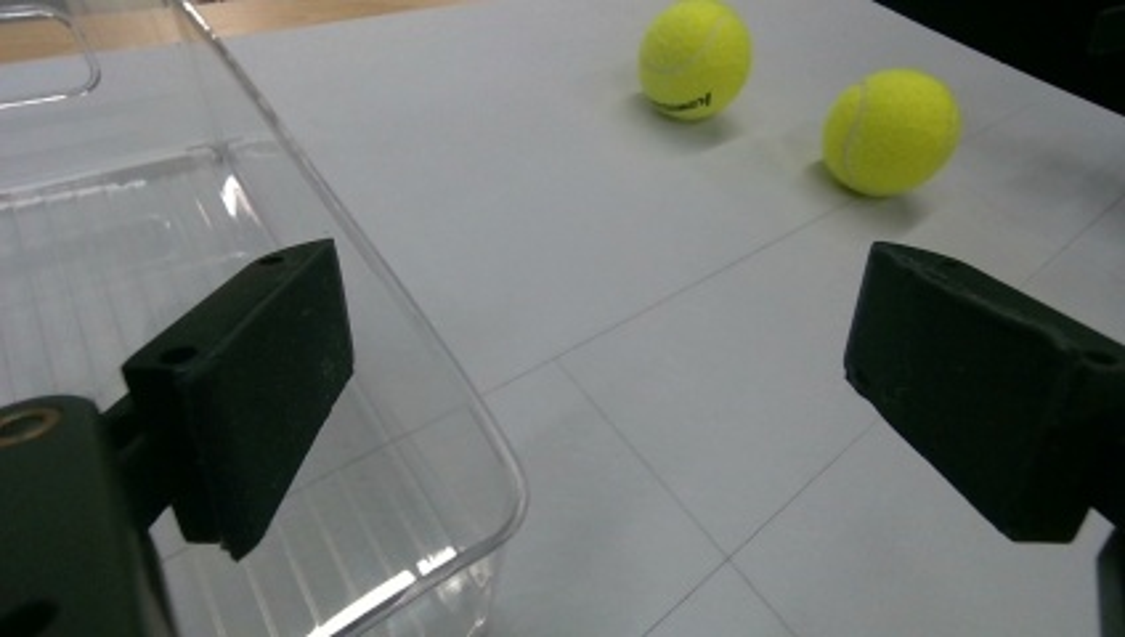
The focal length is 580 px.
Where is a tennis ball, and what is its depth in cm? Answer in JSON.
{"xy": [892, 126], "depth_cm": 29.1}
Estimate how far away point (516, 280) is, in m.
0.246
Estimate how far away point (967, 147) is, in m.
0.400
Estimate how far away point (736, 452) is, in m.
0.207
